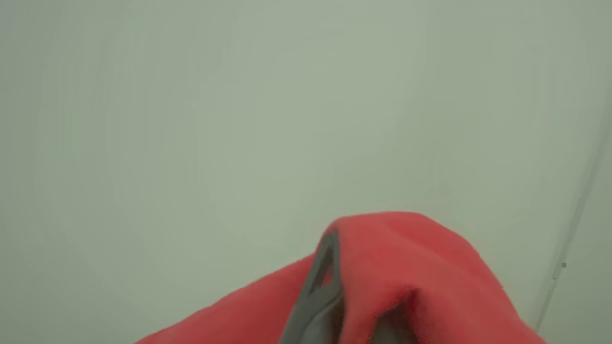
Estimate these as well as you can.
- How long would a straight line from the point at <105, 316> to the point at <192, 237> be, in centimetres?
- about 21.4 centimetres
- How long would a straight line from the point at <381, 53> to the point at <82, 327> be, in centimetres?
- about 74.8 centimetres
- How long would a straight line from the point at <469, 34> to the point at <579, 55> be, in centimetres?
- about 28.7 centimetres
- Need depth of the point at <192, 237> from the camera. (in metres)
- about 0.692 metres
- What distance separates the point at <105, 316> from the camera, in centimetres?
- about 66.1 centimetres
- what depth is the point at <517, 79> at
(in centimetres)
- about 71.2 centimetres
